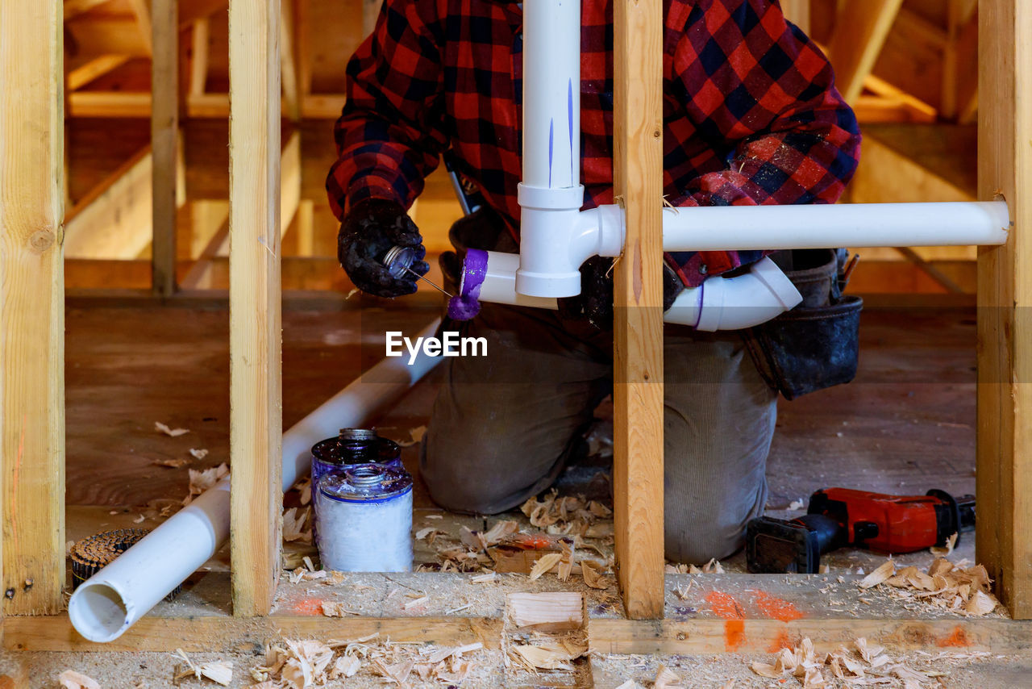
(1) Width across the leather tool belt pouch near (809, 328), please. Report lengths in centimeters. Just the number.
Solution: 12
(2) Can I get the width of the pvc cement can near (364, 519), in centimeters? Just the number.
Solution: 9
(3) Quick check: how far is the leather tool belt pouch near (809, 328) from the red power tool near (855, 527), in centimeters? Just the number.
Solution: 22
(4) Depth comparison between the pvc cement can near (364, 519) and the leather tool belt pouch near (809, 328): which is farther?
Solution: leather tool belt pouch
